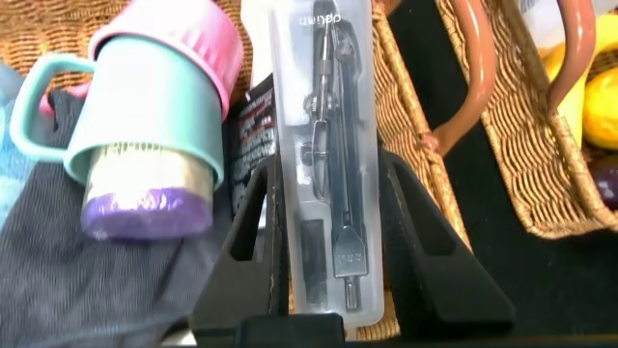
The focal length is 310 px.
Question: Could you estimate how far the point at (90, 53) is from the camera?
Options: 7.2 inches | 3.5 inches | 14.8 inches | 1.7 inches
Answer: 7.2 inches

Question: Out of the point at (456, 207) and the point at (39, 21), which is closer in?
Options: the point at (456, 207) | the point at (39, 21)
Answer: the point at (456, 207)

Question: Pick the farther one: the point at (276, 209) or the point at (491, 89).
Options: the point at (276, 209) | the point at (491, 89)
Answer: the point at (491, 89)

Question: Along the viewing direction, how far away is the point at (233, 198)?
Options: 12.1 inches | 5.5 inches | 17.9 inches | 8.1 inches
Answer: 8.1 inches

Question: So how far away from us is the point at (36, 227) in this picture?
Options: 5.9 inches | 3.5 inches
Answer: 5.9 inches

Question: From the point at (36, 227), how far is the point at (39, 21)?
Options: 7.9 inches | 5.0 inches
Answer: 7.9 inches

